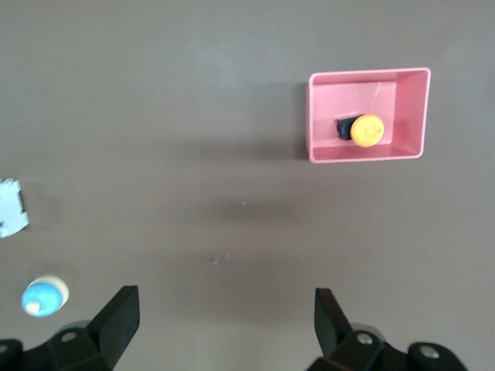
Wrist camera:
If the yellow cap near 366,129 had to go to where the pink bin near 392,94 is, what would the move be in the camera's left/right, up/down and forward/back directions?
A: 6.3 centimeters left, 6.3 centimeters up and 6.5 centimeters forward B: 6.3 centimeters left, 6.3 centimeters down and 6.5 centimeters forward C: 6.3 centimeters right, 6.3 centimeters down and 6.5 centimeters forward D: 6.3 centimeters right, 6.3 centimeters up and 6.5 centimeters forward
D
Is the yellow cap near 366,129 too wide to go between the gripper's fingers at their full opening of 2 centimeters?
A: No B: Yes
B
